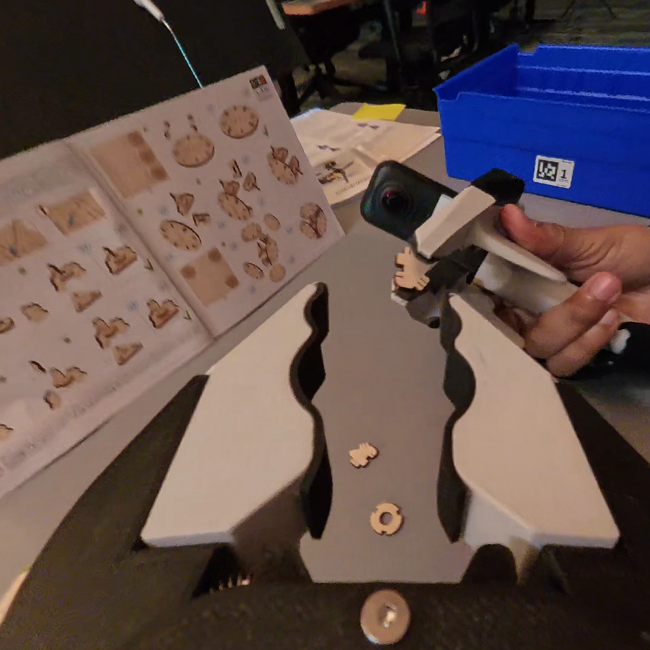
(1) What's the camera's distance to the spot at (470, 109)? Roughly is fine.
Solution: 43 centimetres.
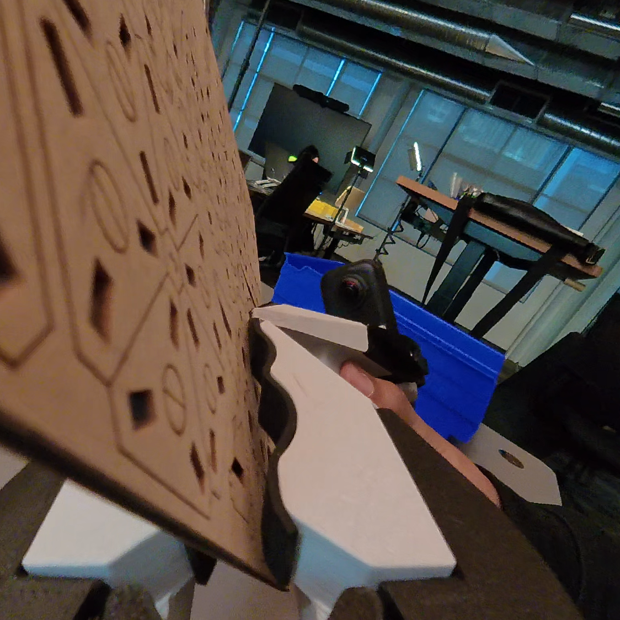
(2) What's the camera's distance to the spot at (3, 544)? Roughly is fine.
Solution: 6 centimetres.
